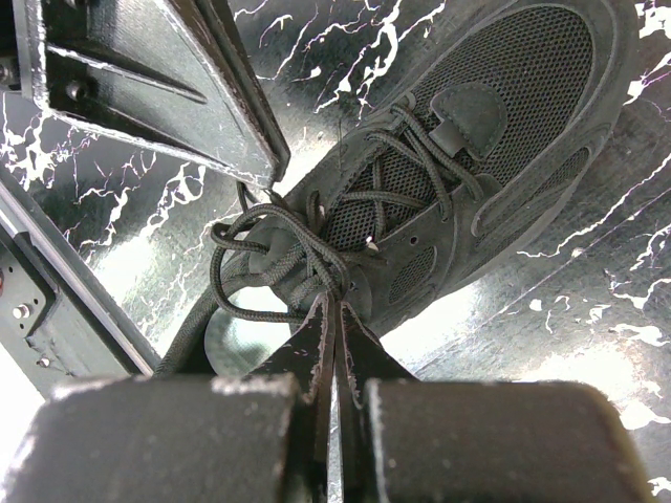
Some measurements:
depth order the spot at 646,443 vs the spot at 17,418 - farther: spot at 17,418
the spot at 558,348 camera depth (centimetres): 23.2
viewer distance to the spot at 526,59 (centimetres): 15.1
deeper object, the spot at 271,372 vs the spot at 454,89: spot at 454,89
